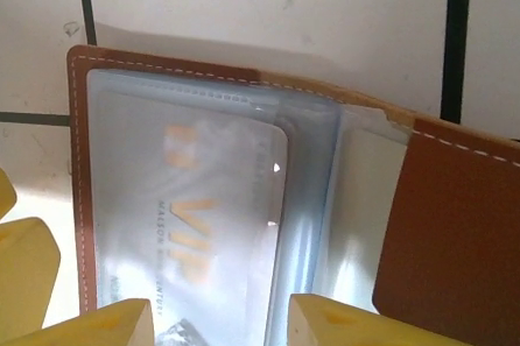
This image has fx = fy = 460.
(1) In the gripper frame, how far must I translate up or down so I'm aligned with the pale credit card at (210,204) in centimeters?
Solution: up: 0.7
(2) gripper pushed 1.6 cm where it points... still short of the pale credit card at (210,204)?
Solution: Yes
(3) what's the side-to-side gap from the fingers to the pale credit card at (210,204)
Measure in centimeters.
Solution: left: 0.2
